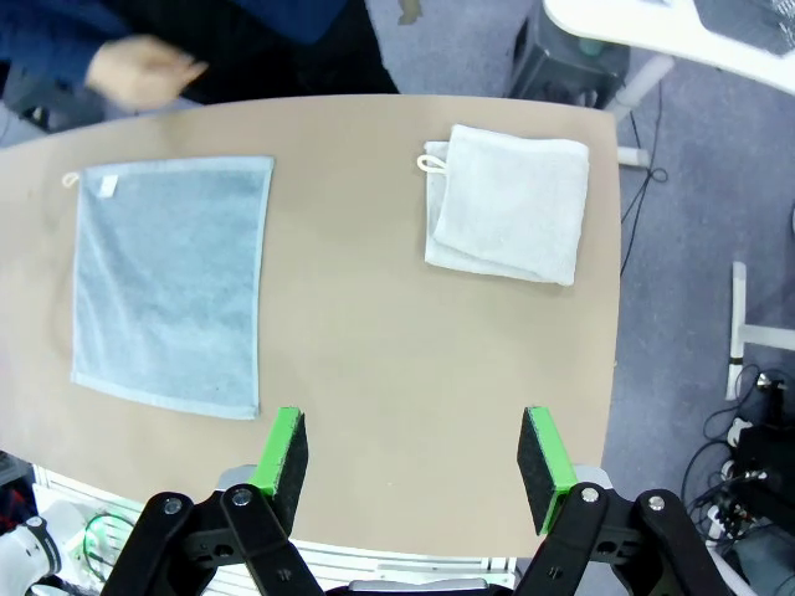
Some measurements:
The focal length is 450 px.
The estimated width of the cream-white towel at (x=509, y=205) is 18.9 centimetres.
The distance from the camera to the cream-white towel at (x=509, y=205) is 49.7 centimetres.
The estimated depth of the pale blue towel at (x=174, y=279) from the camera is 56.3 centimetres.
